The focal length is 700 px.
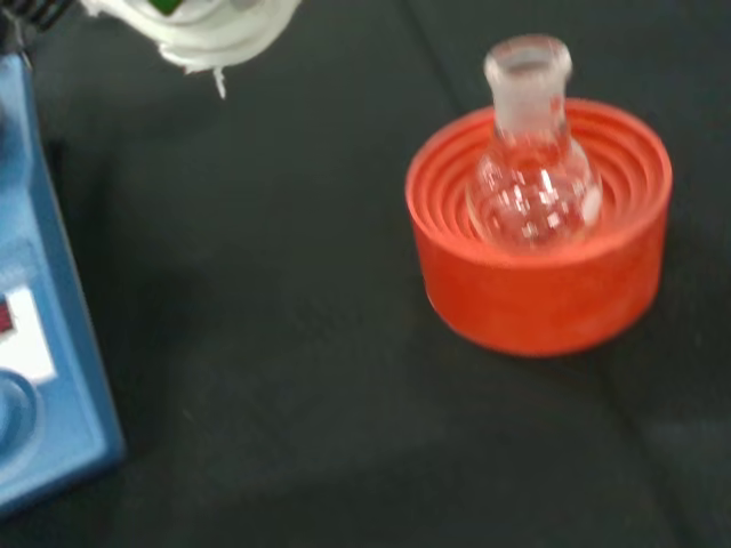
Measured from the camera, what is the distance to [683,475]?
22.5 centimetres

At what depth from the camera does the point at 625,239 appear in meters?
0.227

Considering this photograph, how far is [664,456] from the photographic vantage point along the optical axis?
230 millimetres

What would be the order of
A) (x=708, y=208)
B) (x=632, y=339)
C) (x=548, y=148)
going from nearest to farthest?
(x=548, y=148)
(x=632, y=339)
(x=708, y=208)

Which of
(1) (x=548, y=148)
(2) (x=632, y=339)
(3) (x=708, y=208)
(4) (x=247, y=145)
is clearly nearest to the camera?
(1) (x=548, y=148)

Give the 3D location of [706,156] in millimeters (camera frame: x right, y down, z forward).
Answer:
(151, -53, 315)

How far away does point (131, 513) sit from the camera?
253mm

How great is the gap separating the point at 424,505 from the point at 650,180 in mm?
137

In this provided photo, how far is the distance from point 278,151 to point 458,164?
134mm

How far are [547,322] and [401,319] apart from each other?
0.064 m

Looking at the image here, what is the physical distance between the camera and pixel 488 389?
25.8 cm

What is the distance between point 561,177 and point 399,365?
0.307 ft

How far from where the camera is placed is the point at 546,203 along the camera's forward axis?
242 millimetres

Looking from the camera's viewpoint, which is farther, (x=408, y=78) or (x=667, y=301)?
(x=408, y=78)

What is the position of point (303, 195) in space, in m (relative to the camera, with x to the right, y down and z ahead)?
(-0.033, -0.040, 0.351)

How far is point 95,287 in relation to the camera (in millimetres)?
335

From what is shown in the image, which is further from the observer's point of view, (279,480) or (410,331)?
(410,331)

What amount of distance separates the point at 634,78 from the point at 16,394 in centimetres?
31.8

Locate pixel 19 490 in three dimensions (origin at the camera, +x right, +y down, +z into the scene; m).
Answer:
(-0.116, 0.072, 0.234)

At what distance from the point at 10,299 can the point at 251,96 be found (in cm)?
20.5

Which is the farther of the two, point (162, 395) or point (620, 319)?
point (162, 395)

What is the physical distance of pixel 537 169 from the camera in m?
0.240

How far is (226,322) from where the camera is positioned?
305 mm
